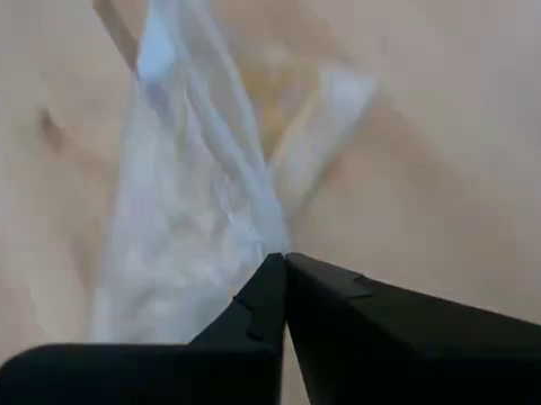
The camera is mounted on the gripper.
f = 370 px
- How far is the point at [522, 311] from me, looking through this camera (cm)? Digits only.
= 13.4
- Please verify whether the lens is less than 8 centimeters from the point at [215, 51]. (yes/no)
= No
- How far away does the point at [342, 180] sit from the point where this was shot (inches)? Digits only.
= 6.1
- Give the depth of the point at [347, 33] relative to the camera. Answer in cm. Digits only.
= 17.2
